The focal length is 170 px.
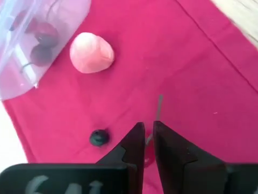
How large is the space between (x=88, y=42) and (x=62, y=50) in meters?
0.06

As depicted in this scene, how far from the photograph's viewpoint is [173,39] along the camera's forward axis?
0.384 ft

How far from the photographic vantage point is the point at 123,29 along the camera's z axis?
0.14m

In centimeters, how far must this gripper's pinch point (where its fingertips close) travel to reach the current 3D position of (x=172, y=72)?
4.2

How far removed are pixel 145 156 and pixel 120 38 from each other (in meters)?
0.09

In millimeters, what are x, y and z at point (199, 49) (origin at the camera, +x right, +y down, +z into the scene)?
(45, -30, 109)

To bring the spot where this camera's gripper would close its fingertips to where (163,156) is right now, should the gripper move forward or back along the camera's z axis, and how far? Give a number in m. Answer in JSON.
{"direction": "back", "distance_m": 0.029}

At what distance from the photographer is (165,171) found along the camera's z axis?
7.8cm

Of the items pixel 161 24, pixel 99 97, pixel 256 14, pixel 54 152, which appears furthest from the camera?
pixel 54 152

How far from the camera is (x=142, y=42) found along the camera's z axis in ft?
0.42

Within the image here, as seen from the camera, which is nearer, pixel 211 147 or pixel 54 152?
pixel 211 147

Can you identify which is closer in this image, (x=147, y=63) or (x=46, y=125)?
(x=147, y=63)

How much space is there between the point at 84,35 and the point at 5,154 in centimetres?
21.4

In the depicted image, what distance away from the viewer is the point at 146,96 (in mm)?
128

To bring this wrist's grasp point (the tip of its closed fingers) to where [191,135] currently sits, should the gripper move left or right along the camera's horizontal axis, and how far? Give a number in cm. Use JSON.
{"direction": "right", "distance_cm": 3.0}

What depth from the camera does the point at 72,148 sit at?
17.0 centimetres

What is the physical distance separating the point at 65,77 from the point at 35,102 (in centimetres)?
5.7

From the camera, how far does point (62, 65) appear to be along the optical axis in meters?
0.17

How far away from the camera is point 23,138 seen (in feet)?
0.68

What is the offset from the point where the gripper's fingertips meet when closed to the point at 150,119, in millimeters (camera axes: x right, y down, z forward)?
(4, -3, 18)

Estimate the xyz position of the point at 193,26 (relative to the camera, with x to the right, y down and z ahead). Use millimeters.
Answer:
(41, -45, 110)

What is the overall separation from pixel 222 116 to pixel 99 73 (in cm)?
9.9

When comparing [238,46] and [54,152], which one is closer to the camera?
[238,46]

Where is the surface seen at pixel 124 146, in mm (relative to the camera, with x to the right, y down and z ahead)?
(-2, 20, 72)

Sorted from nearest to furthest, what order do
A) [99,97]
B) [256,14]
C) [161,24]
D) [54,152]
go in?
1. [256,14]
2. [161,24]
3. [99,97]
4. [54,152]

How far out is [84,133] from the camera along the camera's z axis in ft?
0.53
